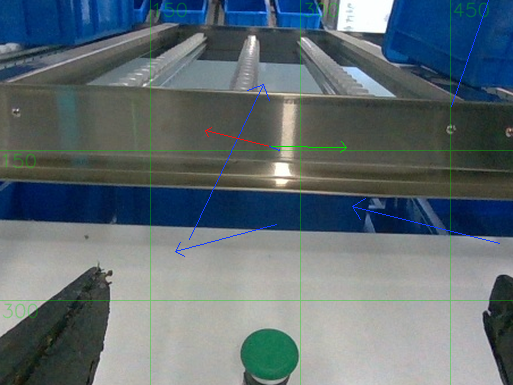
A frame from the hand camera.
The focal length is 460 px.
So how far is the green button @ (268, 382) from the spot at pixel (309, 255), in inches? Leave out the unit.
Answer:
9.1
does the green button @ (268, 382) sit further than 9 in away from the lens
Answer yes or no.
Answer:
Yes.
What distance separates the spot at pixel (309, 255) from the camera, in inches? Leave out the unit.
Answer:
19.7
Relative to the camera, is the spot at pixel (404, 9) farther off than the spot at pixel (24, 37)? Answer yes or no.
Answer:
No.
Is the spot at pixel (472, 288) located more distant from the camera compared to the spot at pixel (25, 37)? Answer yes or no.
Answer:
No.
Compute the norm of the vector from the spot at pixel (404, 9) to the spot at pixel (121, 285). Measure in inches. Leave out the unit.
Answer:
19.7
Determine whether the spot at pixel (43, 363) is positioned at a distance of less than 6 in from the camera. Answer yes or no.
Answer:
Yes.
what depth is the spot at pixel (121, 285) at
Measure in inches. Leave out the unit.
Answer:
17.6
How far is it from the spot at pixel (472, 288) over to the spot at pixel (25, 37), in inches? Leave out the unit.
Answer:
36.0
